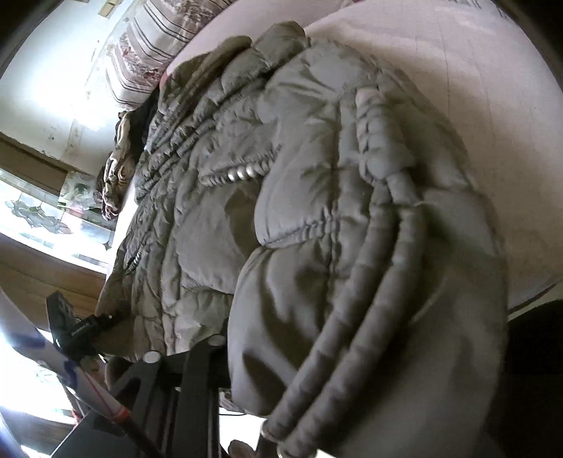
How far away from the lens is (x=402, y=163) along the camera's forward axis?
0.066 metres

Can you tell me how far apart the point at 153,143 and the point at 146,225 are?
18.6cm

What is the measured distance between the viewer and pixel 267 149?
0.495 feet

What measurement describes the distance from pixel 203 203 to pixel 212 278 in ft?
0.226

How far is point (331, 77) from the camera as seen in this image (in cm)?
12.8

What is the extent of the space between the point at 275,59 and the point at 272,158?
0.190 m

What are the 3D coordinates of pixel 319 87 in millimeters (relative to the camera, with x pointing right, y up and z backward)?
(33, 124, -138)

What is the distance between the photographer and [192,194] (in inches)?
7.92

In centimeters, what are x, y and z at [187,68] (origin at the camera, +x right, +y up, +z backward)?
(-19.3, 36.8, -31.5)

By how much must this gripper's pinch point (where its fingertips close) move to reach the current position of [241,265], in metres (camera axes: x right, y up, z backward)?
(-0.024, 0.023, 0.000)

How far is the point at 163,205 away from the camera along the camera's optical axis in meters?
0.267

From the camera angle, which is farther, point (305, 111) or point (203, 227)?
point (203, 227)

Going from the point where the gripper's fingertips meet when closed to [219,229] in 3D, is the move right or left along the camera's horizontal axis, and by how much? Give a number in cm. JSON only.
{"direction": "left", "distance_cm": 4.2}

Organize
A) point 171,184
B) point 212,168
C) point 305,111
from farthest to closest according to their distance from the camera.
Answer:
point 171,184, point 212,168, point 305,111

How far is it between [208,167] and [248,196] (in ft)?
0.273

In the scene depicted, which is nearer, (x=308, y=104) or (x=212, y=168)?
(x=308, y=104)

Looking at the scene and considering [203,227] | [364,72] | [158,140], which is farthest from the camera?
[158,140]

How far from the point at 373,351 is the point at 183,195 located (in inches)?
8.98

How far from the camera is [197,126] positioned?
0.294 meters

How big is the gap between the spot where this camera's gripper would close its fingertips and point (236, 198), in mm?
76

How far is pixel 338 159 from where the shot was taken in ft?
0.303

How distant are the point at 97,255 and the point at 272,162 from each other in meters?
1.347

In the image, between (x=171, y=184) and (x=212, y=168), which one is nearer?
(x=212, y=168)

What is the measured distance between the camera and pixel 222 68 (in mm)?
248

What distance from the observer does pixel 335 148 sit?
96 millimetres

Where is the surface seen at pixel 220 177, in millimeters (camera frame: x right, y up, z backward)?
(-50, 57, -176)

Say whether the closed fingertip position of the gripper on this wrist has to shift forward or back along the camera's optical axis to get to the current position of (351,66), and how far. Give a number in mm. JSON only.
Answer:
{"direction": "back", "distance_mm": 22}
